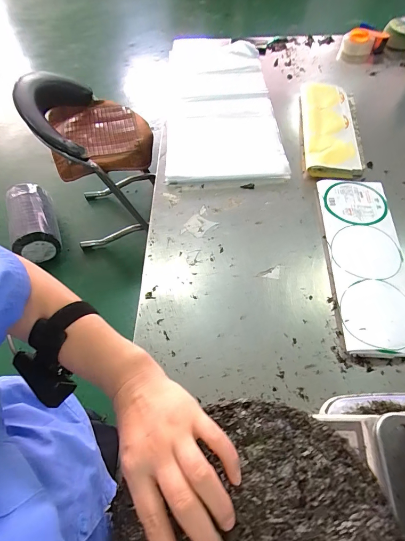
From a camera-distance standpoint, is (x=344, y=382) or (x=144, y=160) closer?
(x=344, y=382)

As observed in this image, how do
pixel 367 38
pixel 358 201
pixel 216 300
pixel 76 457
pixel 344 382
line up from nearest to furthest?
1. pixel 76 457
2. pixel 344 382
3. pixel 216 300
4. pixel 358 201
5. pixel 367 38

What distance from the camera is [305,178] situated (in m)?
0.98

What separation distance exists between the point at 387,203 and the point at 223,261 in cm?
49.1

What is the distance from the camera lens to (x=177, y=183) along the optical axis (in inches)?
37.73

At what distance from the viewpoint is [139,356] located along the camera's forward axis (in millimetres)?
313

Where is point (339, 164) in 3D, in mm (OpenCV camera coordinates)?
(413, -321, 968)

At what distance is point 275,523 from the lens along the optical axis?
234 mm

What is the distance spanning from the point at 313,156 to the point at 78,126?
84.6cm

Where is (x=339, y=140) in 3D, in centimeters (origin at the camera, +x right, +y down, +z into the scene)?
(43.6, -41.6, 102.2)

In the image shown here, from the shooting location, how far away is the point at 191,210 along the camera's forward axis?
0.91 metres

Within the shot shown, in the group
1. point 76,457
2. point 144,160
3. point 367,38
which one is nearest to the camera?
point 76,457

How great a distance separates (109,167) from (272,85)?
0.72 meters

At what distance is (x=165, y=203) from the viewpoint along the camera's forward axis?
927mm

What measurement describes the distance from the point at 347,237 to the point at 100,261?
3.749 ft

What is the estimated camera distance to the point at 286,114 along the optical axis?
1.15 meters

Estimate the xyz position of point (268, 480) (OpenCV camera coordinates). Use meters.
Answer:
(0.052, 0.165, 0.252)

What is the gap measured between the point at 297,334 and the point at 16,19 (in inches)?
83.39

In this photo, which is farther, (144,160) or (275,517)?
(144,160)

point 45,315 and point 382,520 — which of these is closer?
point 382,520

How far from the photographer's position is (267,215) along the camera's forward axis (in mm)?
903

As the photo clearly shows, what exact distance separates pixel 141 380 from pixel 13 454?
13.9 cm

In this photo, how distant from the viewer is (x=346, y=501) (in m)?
0.23
